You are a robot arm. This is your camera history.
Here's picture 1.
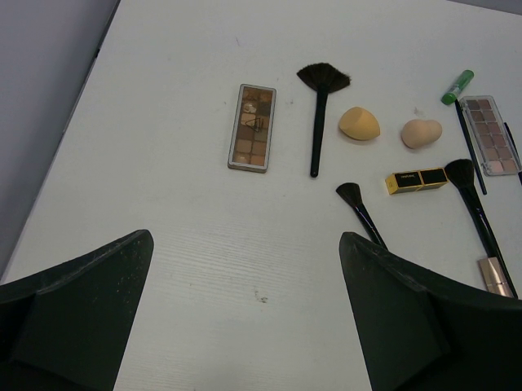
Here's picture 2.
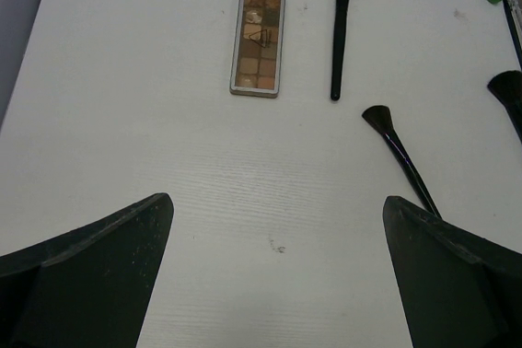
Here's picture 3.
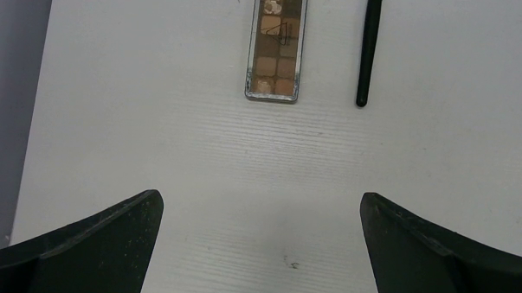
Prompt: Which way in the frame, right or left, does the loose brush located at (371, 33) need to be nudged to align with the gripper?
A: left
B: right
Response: A: left

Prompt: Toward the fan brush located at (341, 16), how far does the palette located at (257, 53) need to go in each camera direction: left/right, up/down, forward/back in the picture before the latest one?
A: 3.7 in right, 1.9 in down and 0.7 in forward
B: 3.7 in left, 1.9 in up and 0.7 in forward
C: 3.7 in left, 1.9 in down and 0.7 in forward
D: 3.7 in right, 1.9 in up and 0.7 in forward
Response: D: 3.7 in right, 1.9 in up and 0.7 in forward

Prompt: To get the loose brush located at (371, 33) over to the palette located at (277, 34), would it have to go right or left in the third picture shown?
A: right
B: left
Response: B: left

